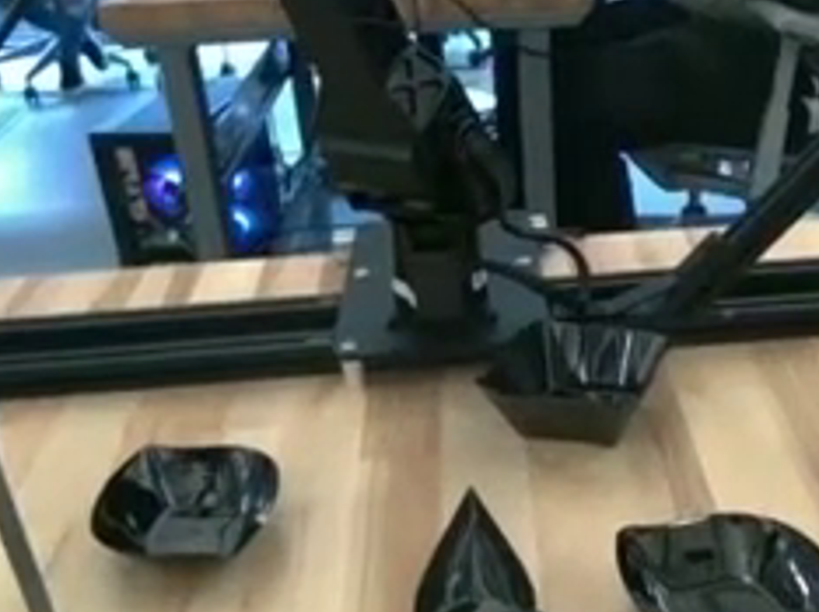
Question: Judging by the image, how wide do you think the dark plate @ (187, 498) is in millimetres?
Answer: 81

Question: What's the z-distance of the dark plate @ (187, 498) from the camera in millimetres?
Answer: 532

